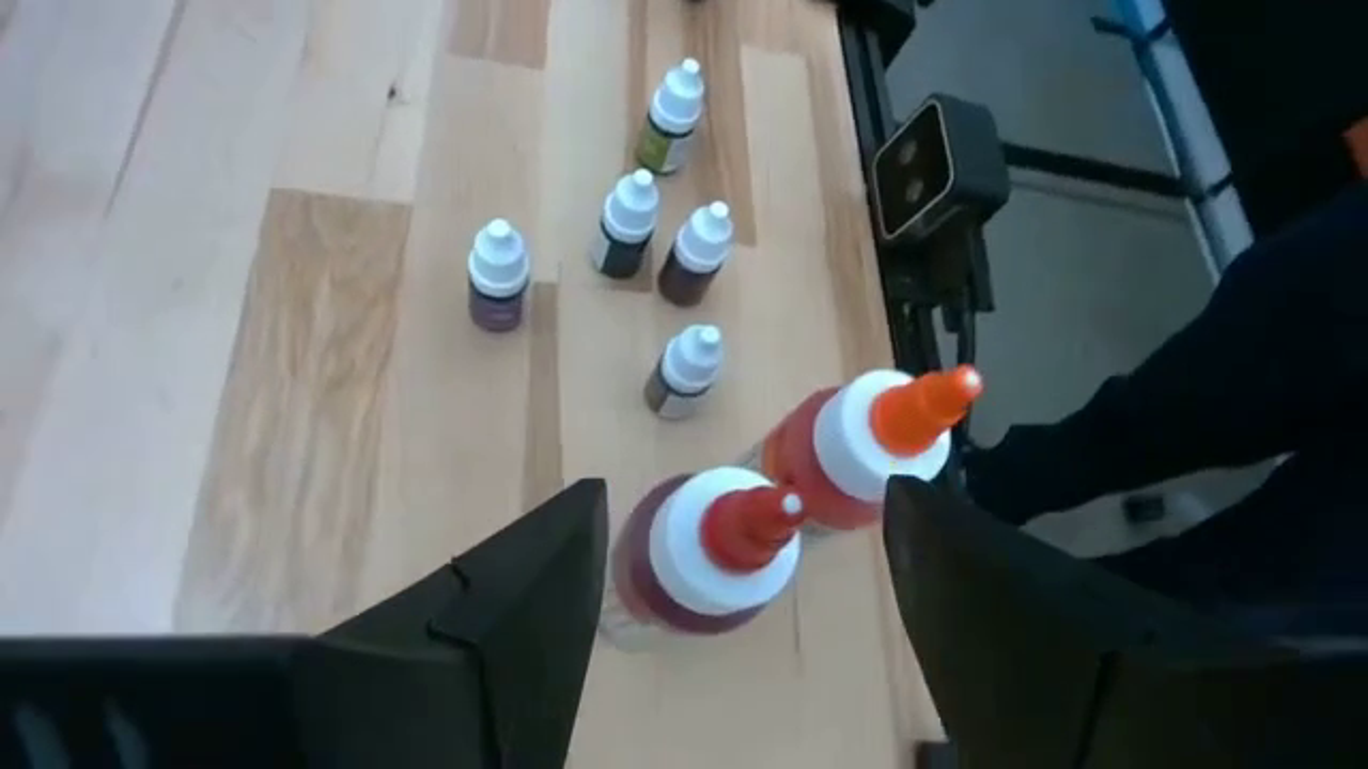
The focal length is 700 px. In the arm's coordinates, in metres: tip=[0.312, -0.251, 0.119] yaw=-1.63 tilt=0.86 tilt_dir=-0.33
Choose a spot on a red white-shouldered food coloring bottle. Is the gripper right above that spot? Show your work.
Red white-shouldered food coloring bottle: at (704, 560)
Going straight down, the gripper lands at: (721, 534)
Offset right in the image ≈ -0.001 m
Offset up in the image ≈ -0.003 m
Image right, in the arm's axes = (cos(yaw), sin(yaw)) = (cos(-1.63), sin(-1.63)) = (-0.059, -0.998)
Image up, in the arm's axes = (-sin(yaw), cos(yaw)) = (0.998, -0.059)
Move = offset right × image right + offset up × image up = -0.001 × (-0.059, -0.998) + (-0.003) × (0.998, -0.059) = (-0.003, 0.001) m
Target = tip + move = (0.312, -0.251) + (-0.003, 0.001) = (0.309, -0.250) m
Length of the move = √((-0.003)² + 0.001²) = 0.003 m
Lined up (within 0.02 m)? 0.003 < 0.02, so yes
